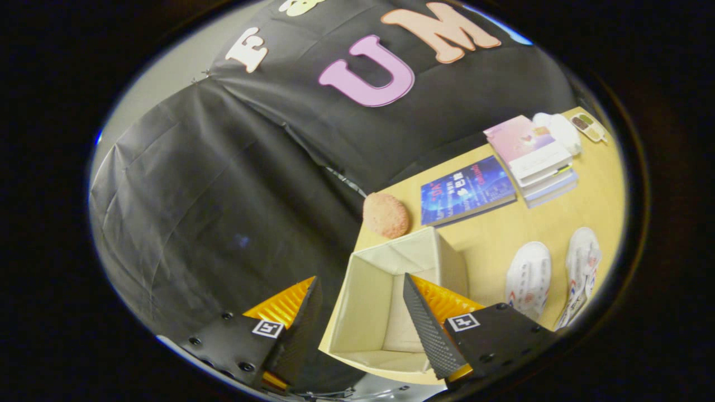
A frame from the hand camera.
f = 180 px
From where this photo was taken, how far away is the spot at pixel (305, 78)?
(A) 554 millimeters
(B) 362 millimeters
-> A
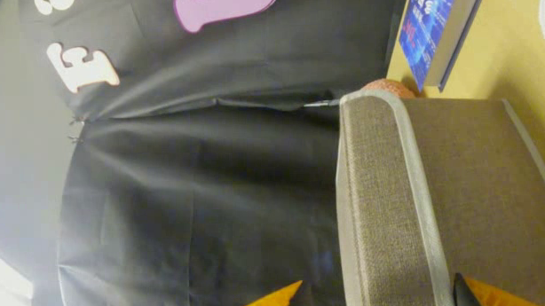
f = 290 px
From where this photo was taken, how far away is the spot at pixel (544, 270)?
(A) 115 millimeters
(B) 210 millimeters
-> A
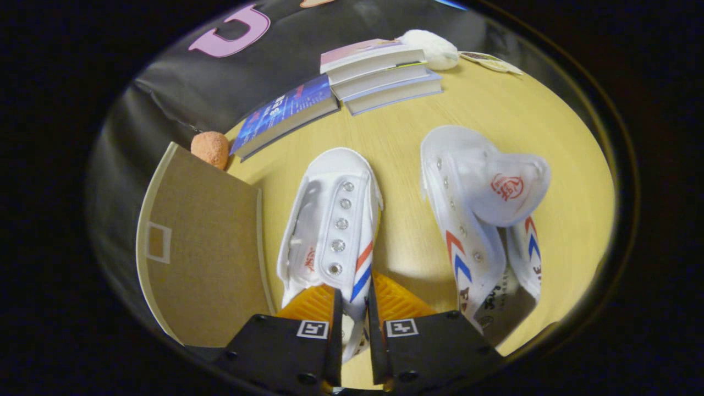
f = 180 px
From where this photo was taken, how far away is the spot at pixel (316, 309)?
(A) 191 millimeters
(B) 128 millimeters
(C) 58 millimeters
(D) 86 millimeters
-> D
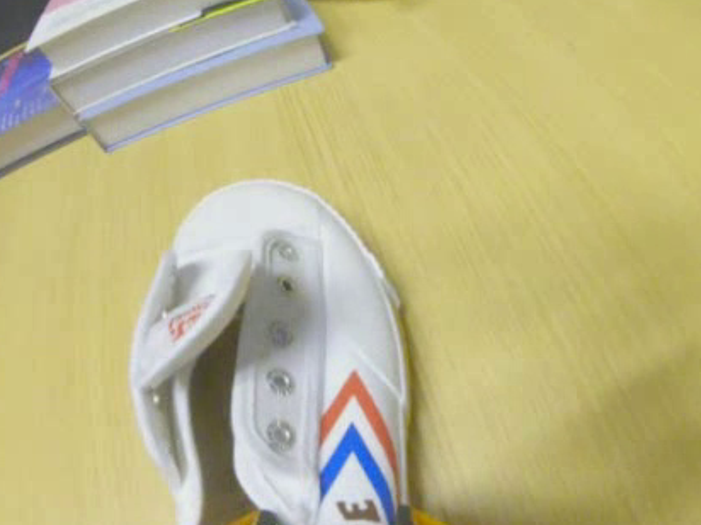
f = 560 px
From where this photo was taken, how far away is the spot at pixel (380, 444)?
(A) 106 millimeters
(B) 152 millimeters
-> B
